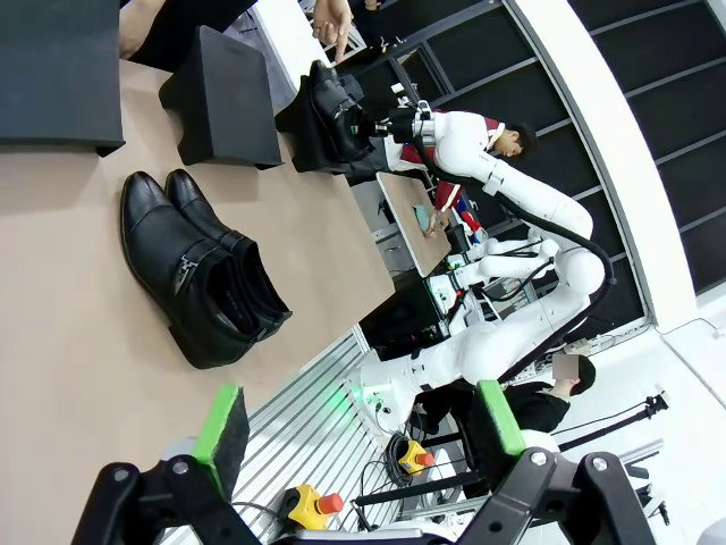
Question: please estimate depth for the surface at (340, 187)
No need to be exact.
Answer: Measured from the camera, the surface at (340, 187) is 47 inches away.

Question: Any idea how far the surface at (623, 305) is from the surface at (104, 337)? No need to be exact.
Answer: The segment joining the surface at (623, 305) and the surface at (104, 337) has a length of 200 inches.

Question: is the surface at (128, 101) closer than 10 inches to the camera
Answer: No

